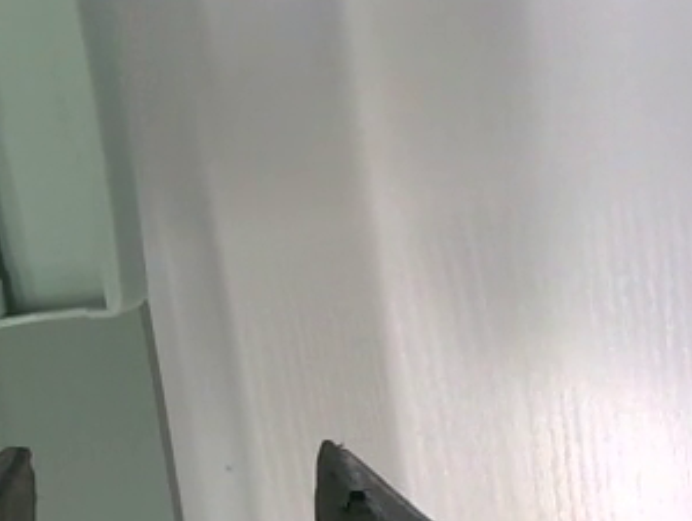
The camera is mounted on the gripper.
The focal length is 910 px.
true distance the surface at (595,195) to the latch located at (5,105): 5.7 in
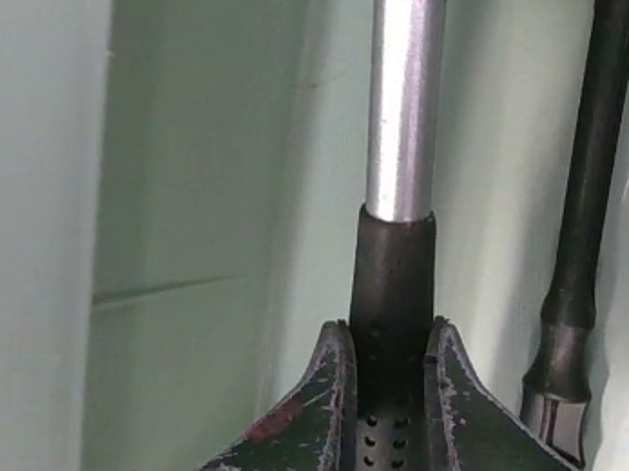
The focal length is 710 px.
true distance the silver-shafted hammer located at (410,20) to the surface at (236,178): 5.2 in
